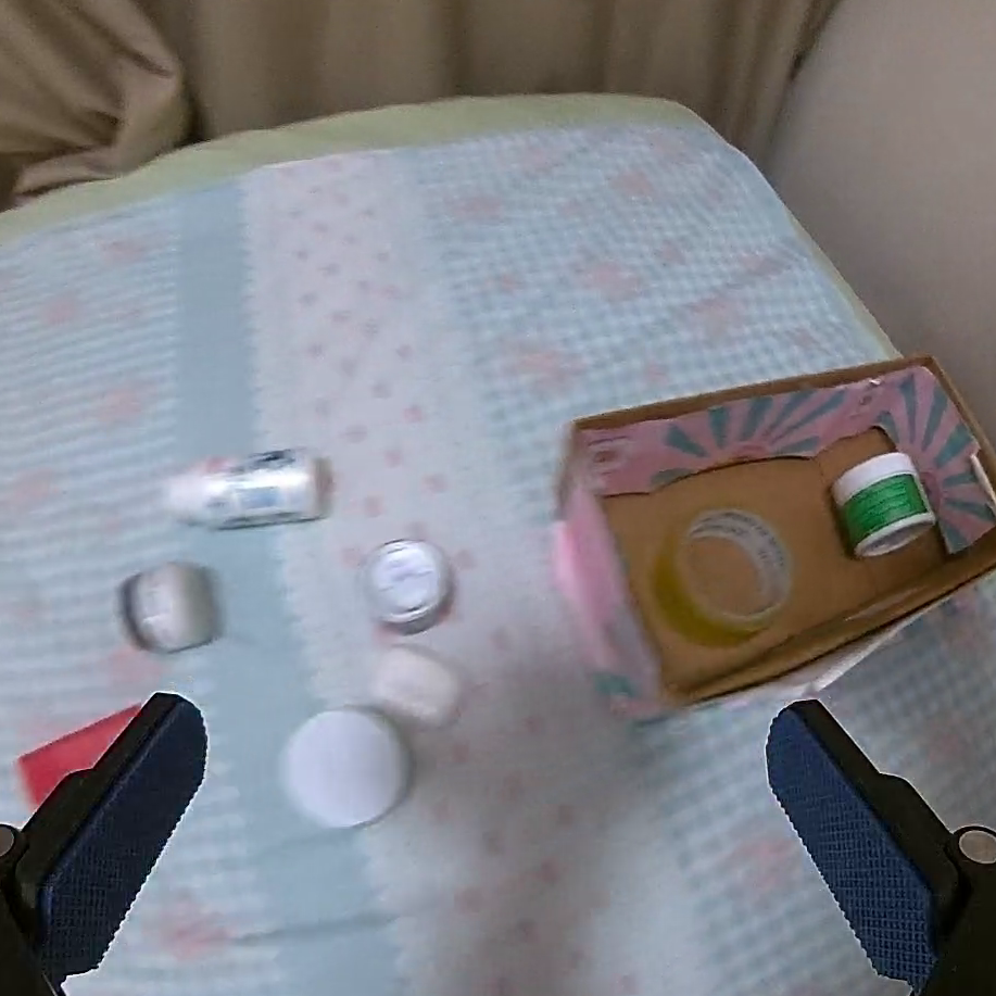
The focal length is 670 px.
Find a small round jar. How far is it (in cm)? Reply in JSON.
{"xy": [410, 585], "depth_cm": 44.7}
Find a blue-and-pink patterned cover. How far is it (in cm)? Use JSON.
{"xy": [489, 282], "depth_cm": 60.3}
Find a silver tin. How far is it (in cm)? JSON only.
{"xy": [171, 605], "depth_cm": 41.3}
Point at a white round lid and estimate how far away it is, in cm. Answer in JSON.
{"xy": [344, 766], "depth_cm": 38.8}
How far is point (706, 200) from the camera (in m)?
0.68
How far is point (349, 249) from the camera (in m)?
0.61
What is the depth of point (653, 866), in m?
0.38
